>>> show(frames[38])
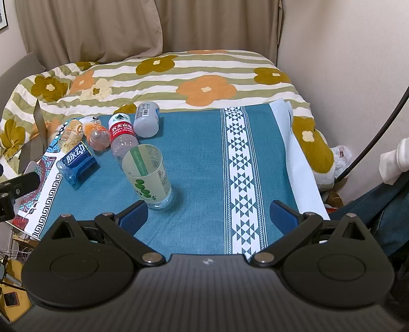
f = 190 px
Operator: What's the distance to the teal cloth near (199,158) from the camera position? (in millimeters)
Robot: about 399mm
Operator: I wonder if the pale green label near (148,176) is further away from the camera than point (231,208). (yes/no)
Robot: no
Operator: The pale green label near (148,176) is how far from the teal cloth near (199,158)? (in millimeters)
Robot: about 162mm
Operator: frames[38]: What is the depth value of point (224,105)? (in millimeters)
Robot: about 809mm
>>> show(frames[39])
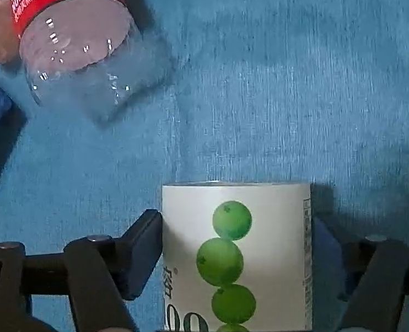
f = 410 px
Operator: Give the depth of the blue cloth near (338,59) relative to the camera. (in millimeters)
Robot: about 179mm
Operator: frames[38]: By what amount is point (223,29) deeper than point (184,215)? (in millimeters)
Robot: about 891mm
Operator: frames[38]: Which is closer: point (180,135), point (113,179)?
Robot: point (113,179)
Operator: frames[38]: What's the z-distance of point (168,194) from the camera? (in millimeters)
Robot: about 318mm
